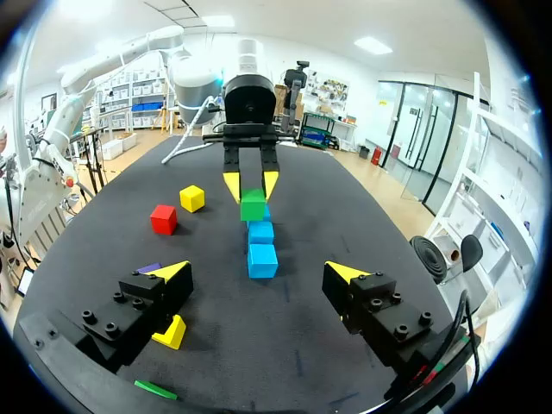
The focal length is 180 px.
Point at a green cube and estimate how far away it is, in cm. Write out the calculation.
Location: (254, 202)
Endpoints: (253, 189), (253, 220)
Span in pixels = 220 - 189 = 31 px
Actual span ≈ 4.0 cm
Depth = focal length · actual span / span in pixels = 180 · 4.0 / 31 = 23.2 cm
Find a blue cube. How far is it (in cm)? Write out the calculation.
Location: (261, 256)
Endpoints: (247, 261), (277, 261)
Span in pixels = 277 - 247 = 30 px
Actual span ≈ 3.2 cm
Depth = focal length · actual span / span in pixels = 180 · 3.2 / 30 = 19.2 cm
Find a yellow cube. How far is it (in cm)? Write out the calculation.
Location: (192, 196)
Endpoints: (190, 185), (194, 211)
Span in pixels = √((194 - 190)² + (211 - 185)²) = 26 px
Actual span ≈ 4.3 cm
Depth = focal length · actual span / span in pixels = 180 · 4.3 / 26 = 29.8 cm
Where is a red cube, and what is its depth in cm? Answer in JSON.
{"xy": [164, 216], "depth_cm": 22.2}
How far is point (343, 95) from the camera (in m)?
3.76
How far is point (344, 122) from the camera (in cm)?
408.6
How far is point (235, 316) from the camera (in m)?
0.16
